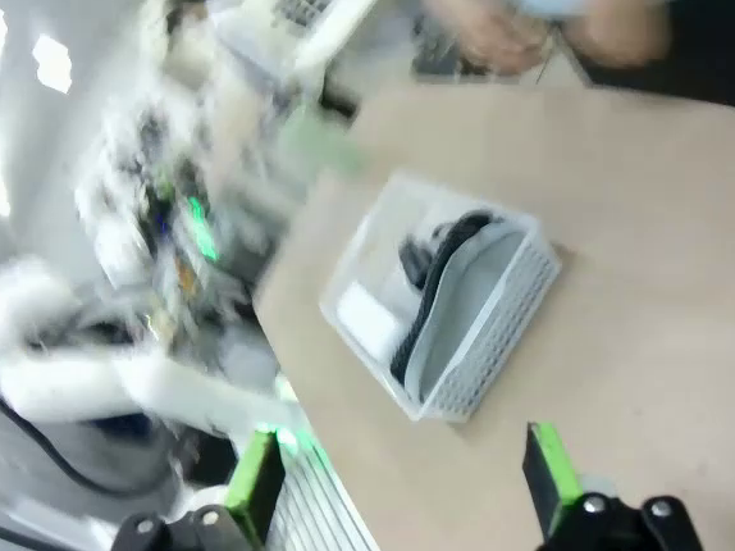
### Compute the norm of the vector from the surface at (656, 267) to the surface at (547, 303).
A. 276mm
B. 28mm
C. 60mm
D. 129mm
D. 129mm

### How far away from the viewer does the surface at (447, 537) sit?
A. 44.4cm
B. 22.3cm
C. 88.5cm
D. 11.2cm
A. 44.4cm

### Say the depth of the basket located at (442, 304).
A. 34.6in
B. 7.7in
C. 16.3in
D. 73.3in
C. 16.3in

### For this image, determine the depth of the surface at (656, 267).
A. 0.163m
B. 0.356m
B. 0.356m

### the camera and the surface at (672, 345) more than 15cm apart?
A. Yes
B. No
A. Yes

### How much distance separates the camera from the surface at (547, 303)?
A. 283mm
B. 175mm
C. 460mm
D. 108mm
C. 460mm

